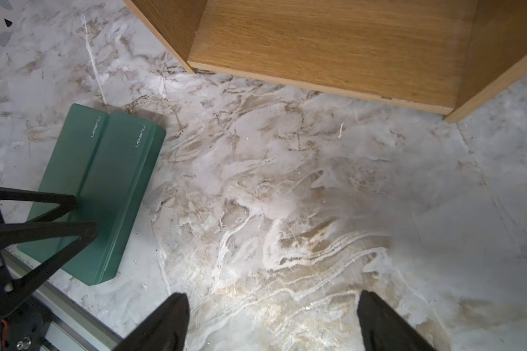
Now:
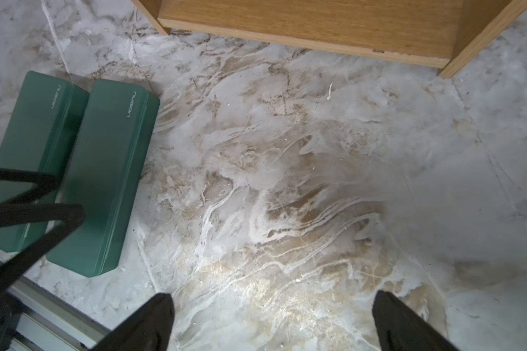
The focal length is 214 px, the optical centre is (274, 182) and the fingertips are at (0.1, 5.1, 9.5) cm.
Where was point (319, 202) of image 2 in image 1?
[328, 233]
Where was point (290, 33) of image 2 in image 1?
[305, 79]
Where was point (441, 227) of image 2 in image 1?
[447, 265]
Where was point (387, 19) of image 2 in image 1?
[395, 69]
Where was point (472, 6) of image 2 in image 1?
[476, 61]
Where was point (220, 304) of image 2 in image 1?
[233, 326]
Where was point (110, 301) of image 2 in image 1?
[131, 316]
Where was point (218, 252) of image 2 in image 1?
[232, 276]
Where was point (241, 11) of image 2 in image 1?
[261, 57]
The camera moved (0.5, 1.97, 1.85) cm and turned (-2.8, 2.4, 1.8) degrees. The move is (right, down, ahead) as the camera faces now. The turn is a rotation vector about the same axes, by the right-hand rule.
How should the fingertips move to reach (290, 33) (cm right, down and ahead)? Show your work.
Match in image 1: (305, 79)
Lens distortion: small, but non-square pixels can throw off triangulation
Depth by eye ≈ 21.3 cm
Right of the camera ≈ 1.6 cm
Down from the camera ≈ -13.8 cm
From the fingertips = (right, down, depth) - fingertips = (1.6, -13.8, 21.3) - (0.1, 5.1, 9.5) = (1.5, -18.9, 11.8) cm
Between the fingers? no
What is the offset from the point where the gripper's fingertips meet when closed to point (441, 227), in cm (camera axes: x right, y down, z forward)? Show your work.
Match in image 1: (447, 265)
Lens distortion: small, but non-square pixels can throw off triangulation
Depth by eye ≈ 19.1 cm
Right of the camera ≈ 15.0 cm
Down from the camera ≈ 3.8 cm
From the fingertips = (right, down, depth) - fingertips = (15.0, 3.8, 19.1) - (0.1, 5.1, 9.5) = (14.9, -1.3, 9.6) cm
Between the fingers? no
